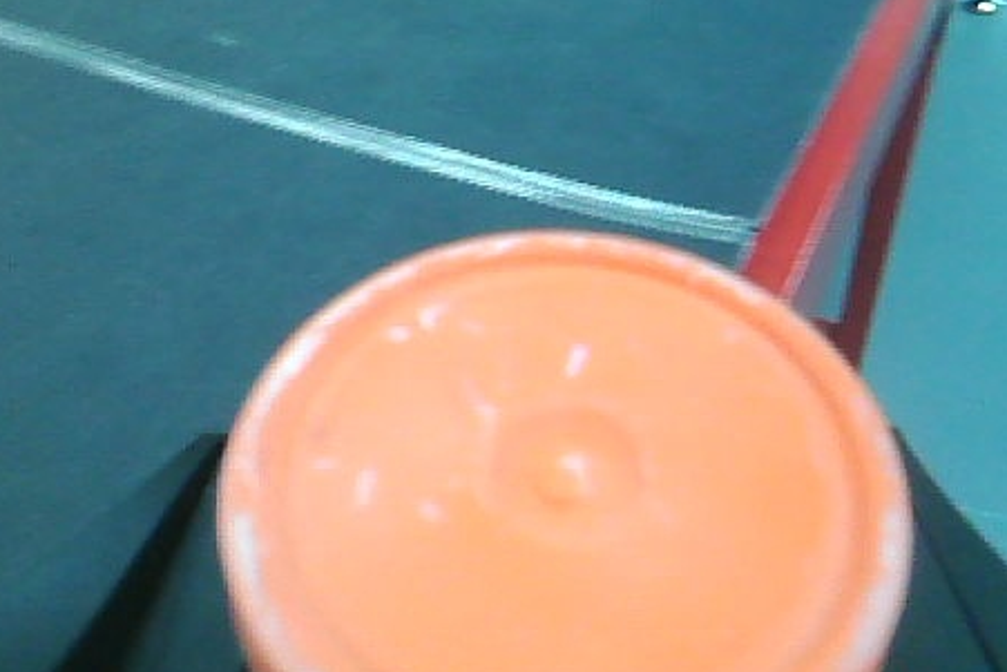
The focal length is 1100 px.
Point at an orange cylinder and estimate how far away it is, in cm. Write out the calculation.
Location: (561, 483)
Edge pixels: (219, 502), (907, 502)
Size in pixels = 907 − 219 = 688 px
Actual size ≈ 5.4 cm
Distance = focal length × actual size ÷ size in pixels = 1100 × 5.4 ÷ 688 = 8.6 cm
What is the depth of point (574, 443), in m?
0.092
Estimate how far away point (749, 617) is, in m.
0.080
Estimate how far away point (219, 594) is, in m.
0.095
